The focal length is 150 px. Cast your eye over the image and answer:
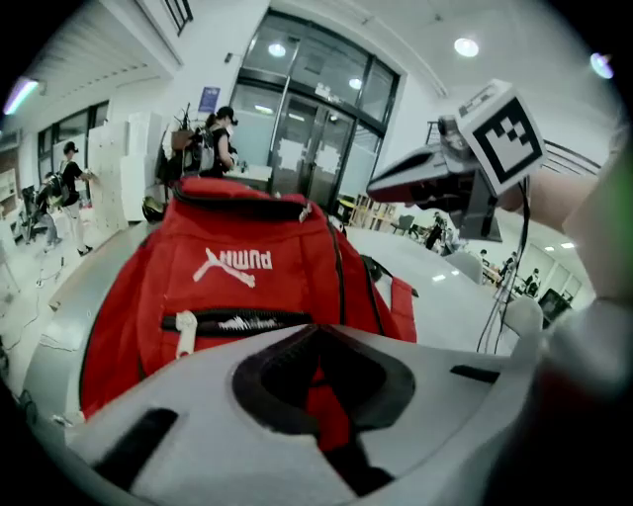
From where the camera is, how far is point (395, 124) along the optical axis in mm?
2607

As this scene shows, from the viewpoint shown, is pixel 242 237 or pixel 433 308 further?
pixel 433 308

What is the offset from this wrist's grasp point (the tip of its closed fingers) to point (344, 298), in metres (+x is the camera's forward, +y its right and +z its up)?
(0.048, 0.024, 0.001)

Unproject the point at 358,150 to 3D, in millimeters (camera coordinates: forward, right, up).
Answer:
(3012, 1000, 2338)

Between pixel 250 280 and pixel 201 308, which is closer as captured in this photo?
pixel 201 308

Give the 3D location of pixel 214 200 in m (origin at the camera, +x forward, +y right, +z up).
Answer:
(0.156, -0.122, 0.062)

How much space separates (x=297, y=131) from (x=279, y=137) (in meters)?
0.370

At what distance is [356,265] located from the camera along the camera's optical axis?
0.215 metres

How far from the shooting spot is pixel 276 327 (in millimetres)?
114

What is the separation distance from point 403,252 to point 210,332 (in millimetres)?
637

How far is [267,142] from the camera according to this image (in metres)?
2.308

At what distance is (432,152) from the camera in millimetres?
124

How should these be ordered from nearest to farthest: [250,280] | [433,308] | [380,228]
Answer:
[250,280]
[433,308]
[380,228]

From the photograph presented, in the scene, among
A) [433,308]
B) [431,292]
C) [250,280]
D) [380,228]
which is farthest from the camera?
[380,228]

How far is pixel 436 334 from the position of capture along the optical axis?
20.7 centimetres

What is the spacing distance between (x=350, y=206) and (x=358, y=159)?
1.204 metres

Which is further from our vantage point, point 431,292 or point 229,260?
point 431,292

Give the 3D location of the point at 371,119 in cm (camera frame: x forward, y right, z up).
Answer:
(266.3, 129.5, 306.6)

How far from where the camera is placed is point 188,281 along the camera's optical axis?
104 millimetres

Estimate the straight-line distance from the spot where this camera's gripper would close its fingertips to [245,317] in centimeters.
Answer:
6.2

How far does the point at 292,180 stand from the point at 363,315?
10.287ft

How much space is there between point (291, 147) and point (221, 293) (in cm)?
317.7

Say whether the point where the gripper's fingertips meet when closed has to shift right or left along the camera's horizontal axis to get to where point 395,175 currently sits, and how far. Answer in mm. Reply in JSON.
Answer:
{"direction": "right", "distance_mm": 83}

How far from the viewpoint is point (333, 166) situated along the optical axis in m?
3.014

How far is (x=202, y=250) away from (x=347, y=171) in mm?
3668

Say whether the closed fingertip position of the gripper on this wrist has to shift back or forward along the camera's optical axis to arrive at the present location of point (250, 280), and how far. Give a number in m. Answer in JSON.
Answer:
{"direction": "forward", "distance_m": 0.029}

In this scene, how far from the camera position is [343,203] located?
128.47 inches
